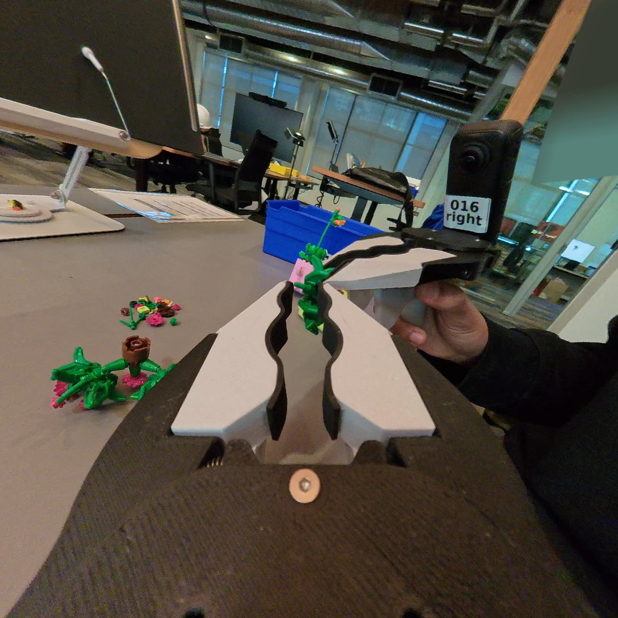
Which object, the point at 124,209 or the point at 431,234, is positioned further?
the point at 124,209

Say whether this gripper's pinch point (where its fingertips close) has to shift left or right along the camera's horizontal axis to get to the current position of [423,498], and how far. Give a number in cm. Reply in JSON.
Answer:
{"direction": "right", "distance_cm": 2.1}

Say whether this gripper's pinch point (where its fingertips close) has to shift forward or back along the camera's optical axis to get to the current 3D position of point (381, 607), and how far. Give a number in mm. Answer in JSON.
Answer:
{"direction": "back", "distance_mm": 115}

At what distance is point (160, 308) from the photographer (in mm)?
274

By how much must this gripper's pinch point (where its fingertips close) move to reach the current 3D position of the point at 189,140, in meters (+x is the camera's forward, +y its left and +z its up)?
(0.282, 0.200, 0.268)

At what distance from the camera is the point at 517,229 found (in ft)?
15.891

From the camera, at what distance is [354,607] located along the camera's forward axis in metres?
0.037

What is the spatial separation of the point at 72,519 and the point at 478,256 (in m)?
0.229

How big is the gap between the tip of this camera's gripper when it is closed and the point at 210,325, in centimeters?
17.0

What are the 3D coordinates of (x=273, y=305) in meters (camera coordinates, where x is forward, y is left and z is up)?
(0.111, 0.015, 0.001)

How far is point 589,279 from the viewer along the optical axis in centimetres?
241.2

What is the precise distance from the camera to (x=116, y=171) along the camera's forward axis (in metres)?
3.928

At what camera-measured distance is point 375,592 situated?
0.038m

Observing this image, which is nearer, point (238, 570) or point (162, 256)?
point (238, 570)

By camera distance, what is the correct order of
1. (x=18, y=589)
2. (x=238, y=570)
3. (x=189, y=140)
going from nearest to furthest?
(x=238, y=570) → (x=18, y=589) → (x=189, y=140)

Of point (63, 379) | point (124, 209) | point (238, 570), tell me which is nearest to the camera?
point (238, 570)

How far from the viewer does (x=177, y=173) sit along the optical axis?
249.3 centimetres

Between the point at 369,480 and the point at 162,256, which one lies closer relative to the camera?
the point at 369,480

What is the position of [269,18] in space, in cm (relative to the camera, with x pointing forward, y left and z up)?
(428.3, 64.6, 479.9)

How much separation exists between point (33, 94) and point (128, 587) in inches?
17.61

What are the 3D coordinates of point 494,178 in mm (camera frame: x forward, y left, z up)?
(194, -139, 98)

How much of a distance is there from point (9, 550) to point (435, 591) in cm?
17.0

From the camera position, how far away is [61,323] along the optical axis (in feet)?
0.730

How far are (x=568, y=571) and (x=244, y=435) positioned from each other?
23.3cm

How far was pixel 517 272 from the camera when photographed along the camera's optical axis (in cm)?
475.3

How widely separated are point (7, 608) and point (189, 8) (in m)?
7.680

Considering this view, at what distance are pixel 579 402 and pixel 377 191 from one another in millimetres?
1545
